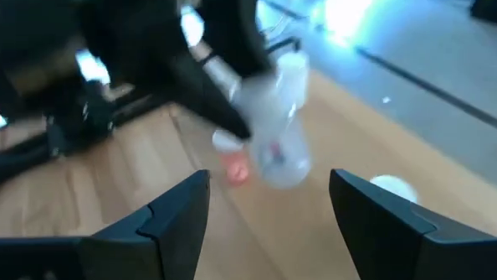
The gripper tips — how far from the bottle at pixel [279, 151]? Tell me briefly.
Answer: approx 5.2 cm
